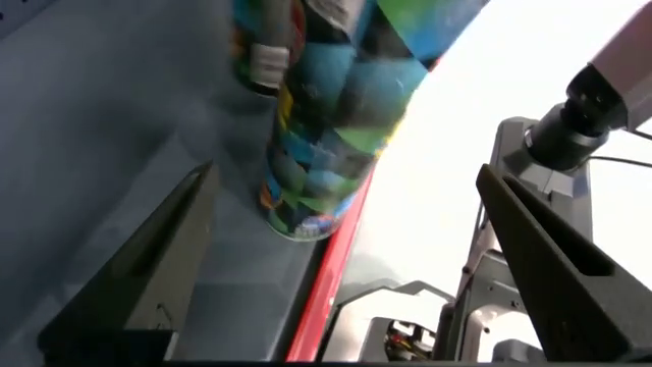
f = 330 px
In this picture, how far from the camera is the spot at pixel (388, 31) (centimeters)?
Answer:
8.9 centimetres
which one is more distant the spot at pixel (440, 296) or the spot at pixel (263, 140)
Answer:
the spot at pixel (440, 296)
If I'm looking through this camera, how far away is the spot at pixel (133, 325) (centimeters)?
Answer:
6.8 centimetres
